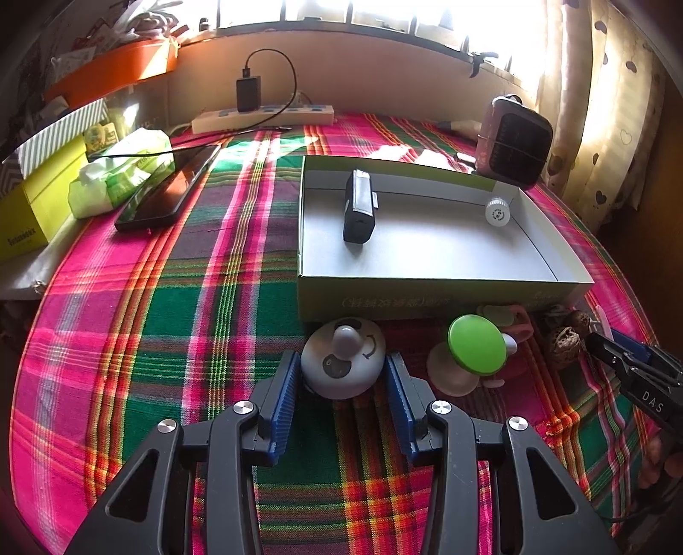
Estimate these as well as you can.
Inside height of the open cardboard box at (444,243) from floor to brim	3.5cm
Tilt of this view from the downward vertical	42°
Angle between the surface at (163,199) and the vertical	88°
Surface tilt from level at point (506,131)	84°
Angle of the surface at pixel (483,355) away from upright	89°
